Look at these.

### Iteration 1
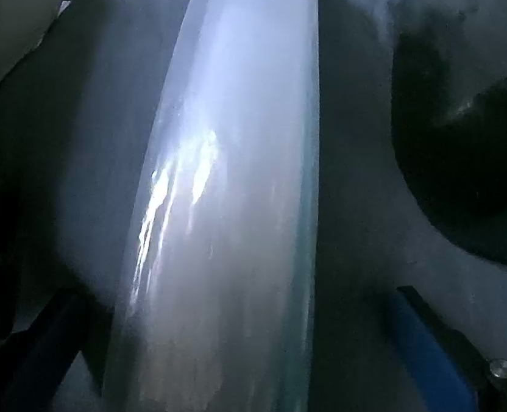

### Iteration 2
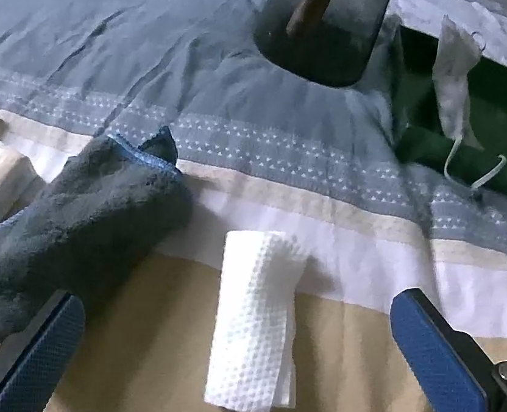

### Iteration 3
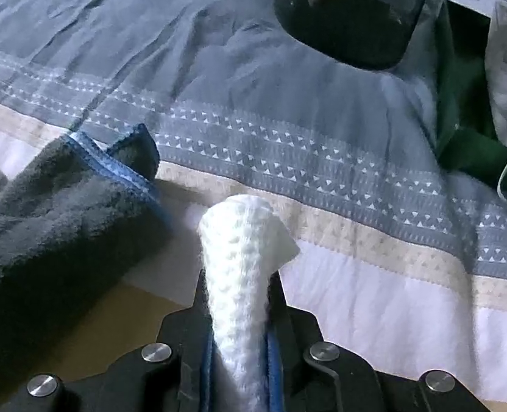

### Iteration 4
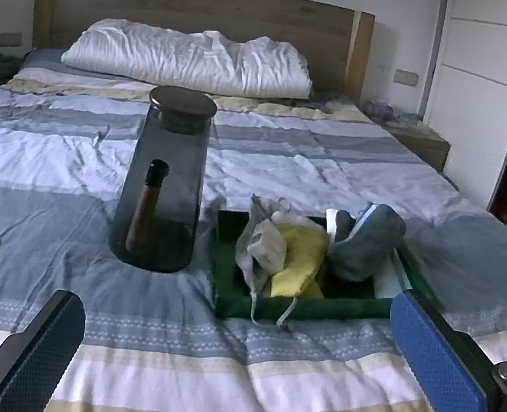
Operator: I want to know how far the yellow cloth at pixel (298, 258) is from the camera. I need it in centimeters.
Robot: About 52.5 centimetres.
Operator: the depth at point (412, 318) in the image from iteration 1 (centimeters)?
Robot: About 9.9 centimetres.
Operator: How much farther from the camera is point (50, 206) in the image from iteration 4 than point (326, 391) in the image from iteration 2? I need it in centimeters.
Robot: 38.5 centimetres.
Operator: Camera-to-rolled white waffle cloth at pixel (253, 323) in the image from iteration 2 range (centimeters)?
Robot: About 19.3 centimetres.
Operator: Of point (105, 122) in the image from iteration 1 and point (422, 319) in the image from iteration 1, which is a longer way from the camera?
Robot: Point (105, 122) in the image from iteration 1.
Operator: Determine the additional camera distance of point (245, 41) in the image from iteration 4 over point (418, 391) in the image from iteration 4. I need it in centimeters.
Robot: About 142.2 centimetres.
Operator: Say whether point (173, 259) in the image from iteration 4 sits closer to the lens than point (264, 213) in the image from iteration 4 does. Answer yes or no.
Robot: Yes.
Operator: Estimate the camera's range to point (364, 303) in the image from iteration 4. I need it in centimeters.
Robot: About 46.9 centimetres.
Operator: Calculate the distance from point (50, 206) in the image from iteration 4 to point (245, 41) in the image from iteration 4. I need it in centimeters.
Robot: About 148.8 centimetres.
